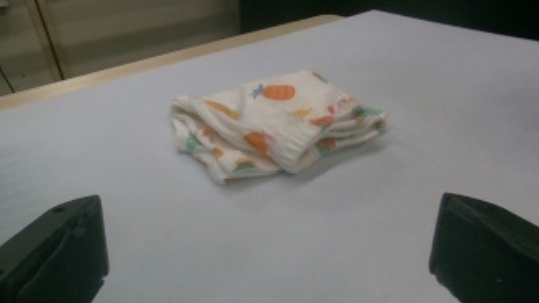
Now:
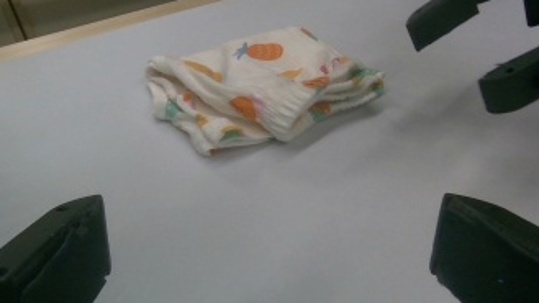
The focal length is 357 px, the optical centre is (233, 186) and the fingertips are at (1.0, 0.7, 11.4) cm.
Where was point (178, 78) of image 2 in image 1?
[199, 116]
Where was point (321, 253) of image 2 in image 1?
[322, 272]
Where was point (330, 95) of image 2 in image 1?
[334, 133]
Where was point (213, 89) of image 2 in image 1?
[229, 125]
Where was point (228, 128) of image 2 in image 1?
[241, 160]
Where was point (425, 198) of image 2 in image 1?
[423, 225]
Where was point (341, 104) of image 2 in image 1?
[345, 140]
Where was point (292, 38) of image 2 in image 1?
[304, 81]
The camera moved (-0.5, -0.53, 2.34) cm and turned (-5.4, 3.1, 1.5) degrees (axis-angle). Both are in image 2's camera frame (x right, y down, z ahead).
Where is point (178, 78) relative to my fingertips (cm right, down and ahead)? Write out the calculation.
Same point in image 1: (199, 116)
Lens distortion: small
Corrected for the turn = (199, 116) rotated by (5.4, -3.1, -1.5) degrees = (176, 81)
Parallax in y = 81 - 78 = 3 px, too small to triangulate
Depth by eye: about 25.0 cm
Right of the camera = (x - centre x) * depth / focal length = (178 - 233) * 25.0 / 357 = -3.9 cm
Down from the camera = (y - centre y) * depth / focal length = (78 - 186) * 25.0 / 357 = -7.6 cm
Offset = (right, down, depth) - fingertips = (-3.9, -7.6, 25.0) - (1.0, 0.7, 11.4) = (-4.9, -8.3, 13.6) cm
Between the fingers? no
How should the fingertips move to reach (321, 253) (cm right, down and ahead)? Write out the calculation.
Same point in image 1: (322, 272)
Lens distortion: small
Corrected for the turn = (322, 272) rotated by (5.4, -3.1, -1.5) degrees = (302, 234)
Parallax in x = 302 - 321 = -19 px
Pixels from centre = 302 - 233 = 69 px
Depth = (focal length * move right - pixels from centre * move ahead) / parallax = (357 * (-0.5) - 69 * 2.34) / (-19) = (-178.5 - 161.46) / (-19) = -339.96 / (-19) = 17.9 cm
Right of the camera = (x - centre x) * depth / focal length = (321 - 233) * 17.9 / 357 = 4.4 cm
Down from the camera = (y - centre y) * depth / focal length = (253 - 186) * 17.9 / 357 = 3.4 cm
Offset = (right, down, depth) - fingertips = (4.4, 3.4, 17.9) - (1.0, 0.7, 11.4) = (3.4, 2.7, 6.5) cm
Between the fingers? no
